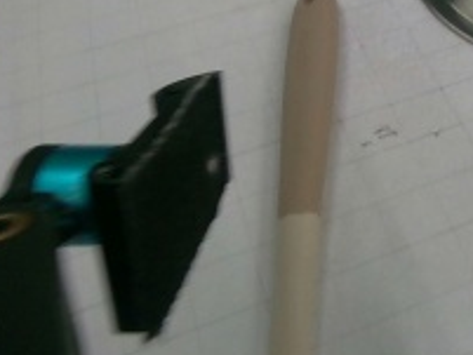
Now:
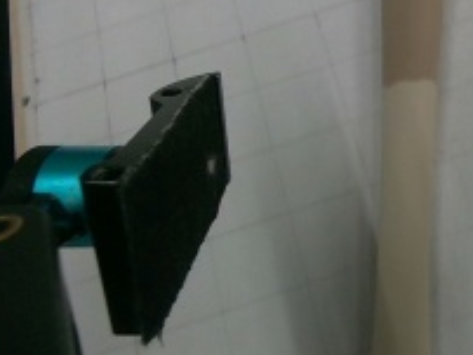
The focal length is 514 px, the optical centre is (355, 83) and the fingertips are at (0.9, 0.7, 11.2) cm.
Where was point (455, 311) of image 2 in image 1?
out of view
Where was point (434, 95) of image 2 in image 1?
[318, 225]
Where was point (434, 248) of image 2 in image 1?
out of view
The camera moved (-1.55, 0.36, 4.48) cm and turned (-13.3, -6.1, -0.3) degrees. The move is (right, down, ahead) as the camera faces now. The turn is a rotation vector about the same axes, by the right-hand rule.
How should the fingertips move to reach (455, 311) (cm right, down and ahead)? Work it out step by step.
In image 1: out of view, so can't triangulate
Depth ≈ 12.9 cm
Right of the camera = (x − centre x) × depth / focal length = (455 − 355) × 12.9 / 514 = 2.5 cm
Down from the camera = (y − centre y) × depth / focal length = (311 − 83) × 12.9 / 514 = 5.7 cm
Offset = (right, down, depth) − fingertips = (2.5, 5.7, 12.9) − (0.9, 0.7, 11.2) = (1.6, 5.0, 1.7) cm
Between the fingers? no
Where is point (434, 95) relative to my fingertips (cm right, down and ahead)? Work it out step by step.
In image 1: (318, 225)
Lens distortion: small
With the camera's turn undone = (318, 225) rotated by (13.3, 6.1, 0.3) degrees = (373, 102)
Shift in x = 373 − 434 = -61 px
Pixels from centre = 373 − 355 = 18 px
Depth = (focal length × move right − pixels from centre × move ahead) / shift = (514 × (-1.55) − 18 × 4.48) / (-61) = (-796.7 − 80.64) / (-61) = -877.34 / (-61) = 14.4 cm
Right of the camera = (x − centre x) × depth / focal length = (434 − 355) × 14.4 / 514 = 2.2 cm
Down from the camera = (y − centre y) × depth / focal length = (95 − 83) × 14.4 / 514 = 0.3 cm
Offset = (right, down, depth) − fingertips = (2.2, 0.3, 14.4) − (0.9, 0.7, 11.2) = (1.3, -0.4, 3.2) cm
Between the fingers? no
